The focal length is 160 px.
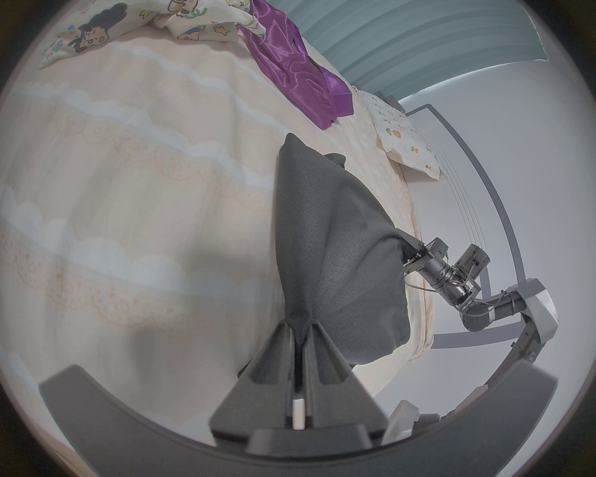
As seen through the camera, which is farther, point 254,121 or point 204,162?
point 254,121

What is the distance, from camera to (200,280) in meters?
0.073

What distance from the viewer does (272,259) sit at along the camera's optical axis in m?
0.106

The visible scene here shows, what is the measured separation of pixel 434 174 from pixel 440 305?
2.007 feet

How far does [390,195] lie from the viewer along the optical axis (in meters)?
0.422

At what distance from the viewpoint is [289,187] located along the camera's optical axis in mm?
113

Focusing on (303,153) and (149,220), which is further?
(303,153)

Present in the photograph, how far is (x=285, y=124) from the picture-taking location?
15.4 cm

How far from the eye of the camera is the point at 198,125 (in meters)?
0.086

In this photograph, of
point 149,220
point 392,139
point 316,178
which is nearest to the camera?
point 149,220

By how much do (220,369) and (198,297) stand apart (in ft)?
0.133

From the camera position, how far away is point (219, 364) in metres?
0.065

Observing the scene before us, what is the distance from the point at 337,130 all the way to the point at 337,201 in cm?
21.7

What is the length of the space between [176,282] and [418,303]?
24.31 inches

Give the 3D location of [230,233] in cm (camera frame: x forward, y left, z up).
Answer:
(9.0, 3.9, 0.3)

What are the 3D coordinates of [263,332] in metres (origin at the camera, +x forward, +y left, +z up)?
(0.088, 0.021, -0.057)

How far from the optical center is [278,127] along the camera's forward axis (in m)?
0.144

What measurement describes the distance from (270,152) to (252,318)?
127 millimetres

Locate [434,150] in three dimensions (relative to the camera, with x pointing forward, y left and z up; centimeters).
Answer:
(67.2, -78.3, 50.7)

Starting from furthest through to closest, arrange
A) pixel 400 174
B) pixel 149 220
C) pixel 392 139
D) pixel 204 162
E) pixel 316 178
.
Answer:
1. pixel 400 174
2. pixel 392 139
3. pixel 316 178
4. pixel 204 162
5. pixel 149 220

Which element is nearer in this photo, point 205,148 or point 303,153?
point 205,148

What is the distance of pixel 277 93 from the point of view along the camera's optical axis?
0.161 m

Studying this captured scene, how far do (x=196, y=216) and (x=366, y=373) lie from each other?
0.259m
